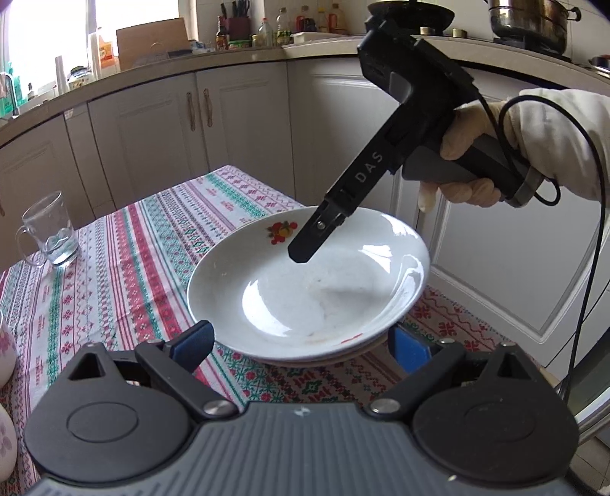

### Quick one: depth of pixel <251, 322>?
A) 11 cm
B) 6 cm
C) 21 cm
C

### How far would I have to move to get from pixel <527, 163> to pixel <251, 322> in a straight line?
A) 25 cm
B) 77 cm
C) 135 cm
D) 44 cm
A

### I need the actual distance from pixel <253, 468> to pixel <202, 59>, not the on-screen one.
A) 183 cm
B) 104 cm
B

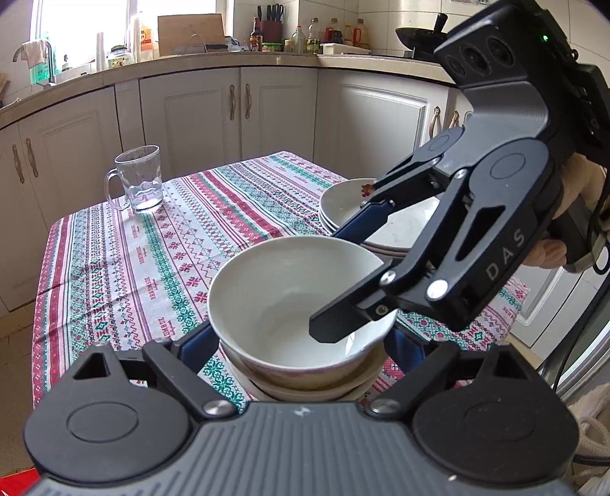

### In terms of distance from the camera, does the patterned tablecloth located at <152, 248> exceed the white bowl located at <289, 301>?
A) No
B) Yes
B

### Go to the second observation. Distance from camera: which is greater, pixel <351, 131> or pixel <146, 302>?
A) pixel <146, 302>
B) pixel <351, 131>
B

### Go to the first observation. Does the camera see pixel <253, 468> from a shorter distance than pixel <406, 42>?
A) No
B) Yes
B

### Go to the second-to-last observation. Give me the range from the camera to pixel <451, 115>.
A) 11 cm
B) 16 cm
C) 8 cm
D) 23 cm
B

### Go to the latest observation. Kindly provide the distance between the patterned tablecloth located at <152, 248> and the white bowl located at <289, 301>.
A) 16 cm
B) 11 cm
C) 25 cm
C

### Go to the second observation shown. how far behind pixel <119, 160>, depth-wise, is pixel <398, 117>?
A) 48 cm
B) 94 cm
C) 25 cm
A

